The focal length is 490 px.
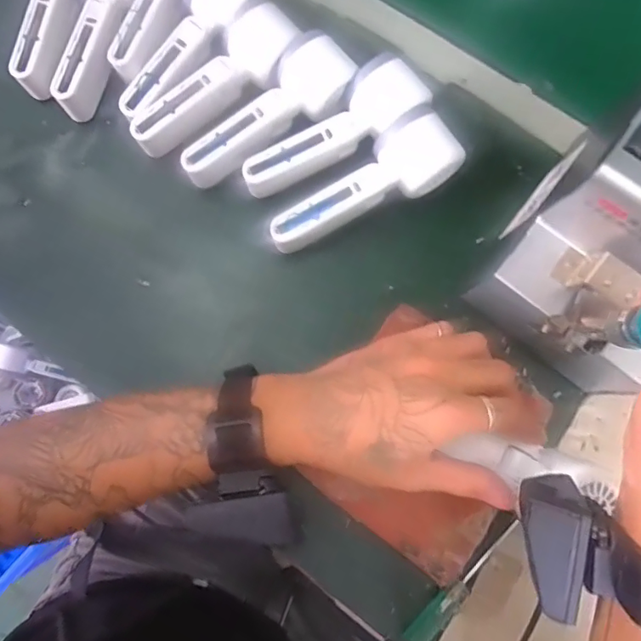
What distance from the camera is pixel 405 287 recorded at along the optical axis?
16.12 inches

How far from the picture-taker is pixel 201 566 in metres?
0.495

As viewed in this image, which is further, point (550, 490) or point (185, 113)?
point (185, 113)

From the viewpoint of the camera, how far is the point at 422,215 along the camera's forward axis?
0.407 meters

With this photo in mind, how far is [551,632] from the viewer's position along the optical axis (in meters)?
0.374

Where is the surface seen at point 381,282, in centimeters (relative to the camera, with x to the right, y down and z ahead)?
(5.0, -3.3, 41.0)

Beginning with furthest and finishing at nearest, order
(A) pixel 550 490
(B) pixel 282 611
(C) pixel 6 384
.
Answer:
(C) pixel 6 384 > (B) pixel 282 611 > (A) pixel 550 490

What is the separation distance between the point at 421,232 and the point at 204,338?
0.203 meters

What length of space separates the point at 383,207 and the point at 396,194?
0.015 meters

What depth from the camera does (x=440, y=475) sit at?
12.36 inches

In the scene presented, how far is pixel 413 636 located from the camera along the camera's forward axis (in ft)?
1.196

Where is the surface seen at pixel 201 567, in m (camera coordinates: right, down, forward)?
(-0.117, 0.238, 0.494)

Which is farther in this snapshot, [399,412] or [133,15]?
[133,15]

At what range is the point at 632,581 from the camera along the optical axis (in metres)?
0.251

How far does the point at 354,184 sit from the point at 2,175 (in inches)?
12.06

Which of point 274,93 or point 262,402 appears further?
point 274,93

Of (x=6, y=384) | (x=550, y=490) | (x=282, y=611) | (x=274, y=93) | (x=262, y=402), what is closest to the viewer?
(x=550, y=490)

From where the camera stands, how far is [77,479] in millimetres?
294

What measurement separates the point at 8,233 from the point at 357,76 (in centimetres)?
32.4

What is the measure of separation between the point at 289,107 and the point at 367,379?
23.7 centimetres

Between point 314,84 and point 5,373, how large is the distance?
28.37 inches

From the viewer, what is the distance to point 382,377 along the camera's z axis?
0.304m

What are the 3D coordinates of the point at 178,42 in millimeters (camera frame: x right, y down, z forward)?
(-118, -230, 382)
